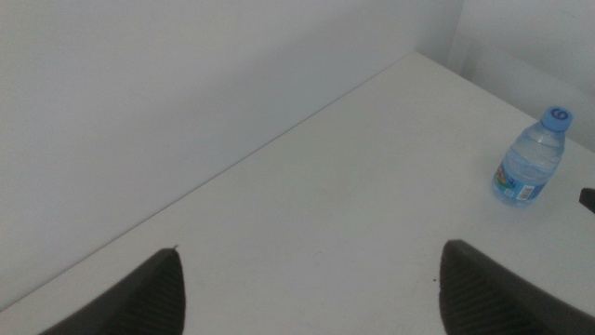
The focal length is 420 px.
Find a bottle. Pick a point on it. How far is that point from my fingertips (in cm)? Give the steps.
Where the fingertips would meet: at (311, 277), depth ≈ 11.9 cm
Bottle: at (527, 167), depth ≈ 53.8 cm
Forward = object depth − fingertip depth = 53.8 − 11.9 = 41.9 cm
Right of the fingertips ≈ 28.8 cm
Down from the fingertips ≈ -3.2 cm
Distance = √(forward² + right² + down²) = √(41.9² + 28.8² + (-3.2)²) = 50.9 cm
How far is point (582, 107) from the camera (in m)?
0.795
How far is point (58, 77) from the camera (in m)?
0.424
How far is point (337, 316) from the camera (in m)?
0.541
